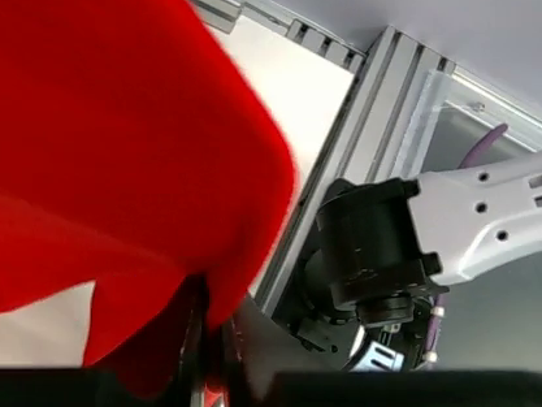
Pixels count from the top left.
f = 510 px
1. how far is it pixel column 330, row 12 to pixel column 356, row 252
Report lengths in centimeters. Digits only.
36.5
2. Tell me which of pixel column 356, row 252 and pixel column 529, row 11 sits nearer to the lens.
pixel column 356, row 252
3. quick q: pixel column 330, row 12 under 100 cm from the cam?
Yes
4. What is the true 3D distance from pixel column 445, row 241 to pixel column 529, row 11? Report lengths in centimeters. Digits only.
34.3
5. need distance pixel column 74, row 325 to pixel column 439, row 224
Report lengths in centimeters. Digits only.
26.9
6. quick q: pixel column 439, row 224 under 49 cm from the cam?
Yes
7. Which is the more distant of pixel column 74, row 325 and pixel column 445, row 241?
pixel column 74, row 325
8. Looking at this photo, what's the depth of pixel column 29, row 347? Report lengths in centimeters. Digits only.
35.6
